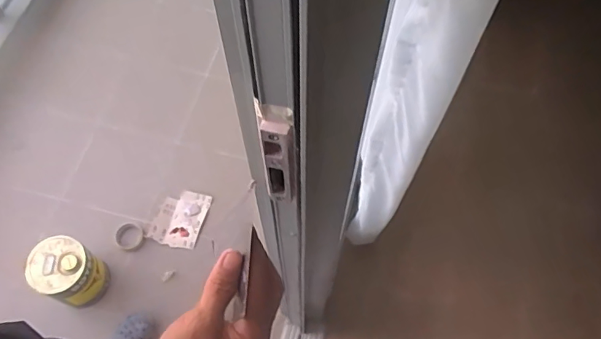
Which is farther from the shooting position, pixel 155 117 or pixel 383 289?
pixel 155 117

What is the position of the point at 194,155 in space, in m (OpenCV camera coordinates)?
(-0.352, -0.045, 1.581)

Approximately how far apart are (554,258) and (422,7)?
3.761ft

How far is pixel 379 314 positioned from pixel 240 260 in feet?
3.290

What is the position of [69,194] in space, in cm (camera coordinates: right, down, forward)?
(-74.0, 8.2, 149.5)

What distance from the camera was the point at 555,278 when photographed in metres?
1.455

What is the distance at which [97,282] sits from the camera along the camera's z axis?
1.324m

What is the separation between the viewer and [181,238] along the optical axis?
1.444 m

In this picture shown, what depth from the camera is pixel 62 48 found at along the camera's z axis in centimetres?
179.7

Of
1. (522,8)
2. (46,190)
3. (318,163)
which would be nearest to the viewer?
(318,163)

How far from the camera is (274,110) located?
1.304 feet

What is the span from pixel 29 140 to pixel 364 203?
1.162m

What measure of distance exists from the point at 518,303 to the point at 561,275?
16.4 cm

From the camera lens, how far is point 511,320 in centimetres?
138.6

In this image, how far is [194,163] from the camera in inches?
61.62

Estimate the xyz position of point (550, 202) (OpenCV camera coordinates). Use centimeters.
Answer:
(80.9, 10.9, 158.1)

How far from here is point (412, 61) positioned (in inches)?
29.40

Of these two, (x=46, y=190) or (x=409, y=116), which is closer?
(x=409, y=116)

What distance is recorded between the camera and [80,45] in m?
1.811

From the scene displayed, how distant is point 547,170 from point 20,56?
192.8 cm

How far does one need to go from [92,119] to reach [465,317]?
1.396 m

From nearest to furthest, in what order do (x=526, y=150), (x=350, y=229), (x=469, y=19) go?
1. (x=469, y=19)
2. (x=350, y=229)
3. (x=526, y=150)

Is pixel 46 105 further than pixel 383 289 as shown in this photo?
Yes
